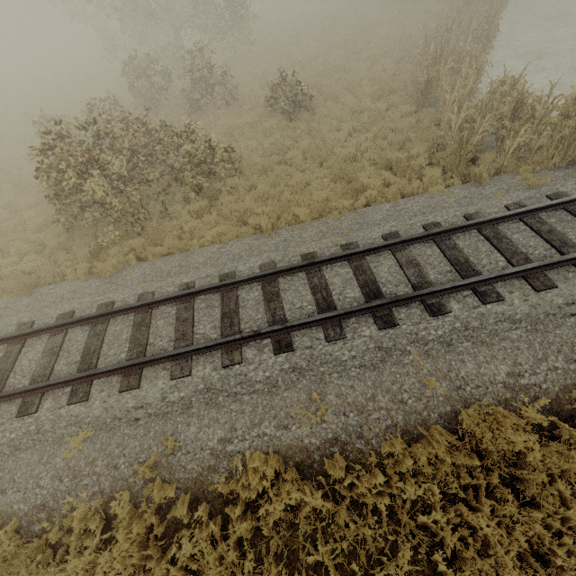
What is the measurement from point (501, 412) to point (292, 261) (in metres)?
4.92

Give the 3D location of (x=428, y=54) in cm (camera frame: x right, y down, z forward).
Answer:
(639, -1060, 1307)

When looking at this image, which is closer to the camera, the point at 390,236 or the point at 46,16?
the point at 390,236

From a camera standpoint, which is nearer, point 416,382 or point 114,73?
point 416,382

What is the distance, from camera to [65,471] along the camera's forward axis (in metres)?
5.01

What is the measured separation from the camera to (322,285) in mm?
6402

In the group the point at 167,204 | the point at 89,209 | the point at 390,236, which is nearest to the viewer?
the point at 390,236

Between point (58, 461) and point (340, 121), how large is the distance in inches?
573

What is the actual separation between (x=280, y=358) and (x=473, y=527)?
12.3 feet

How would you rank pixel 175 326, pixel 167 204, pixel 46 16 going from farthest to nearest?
pixel 46 16
pixel 167 204
pixel 175 326

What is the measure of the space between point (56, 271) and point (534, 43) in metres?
25.4

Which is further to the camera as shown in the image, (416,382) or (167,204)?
(167,204)

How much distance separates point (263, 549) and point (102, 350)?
493 cm

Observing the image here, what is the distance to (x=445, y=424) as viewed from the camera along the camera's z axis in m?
4.72

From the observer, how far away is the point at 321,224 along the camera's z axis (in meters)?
8.07

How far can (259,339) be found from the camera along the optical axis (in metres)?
5.85

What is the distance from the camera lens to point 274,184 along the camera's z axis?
1026 cm

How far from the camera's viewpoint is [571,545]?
146 inches

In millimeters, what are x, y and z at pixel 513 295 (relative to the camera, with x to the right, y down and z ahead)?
(4357, 148, 5566)

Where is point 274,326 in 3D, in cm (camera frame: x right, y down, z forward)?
(-26, 76, 573)

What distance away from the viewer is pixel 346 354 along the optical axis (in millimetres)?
5402

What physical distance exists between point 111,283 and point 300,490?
274 inches

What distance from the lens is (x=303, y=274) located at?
22.2ft
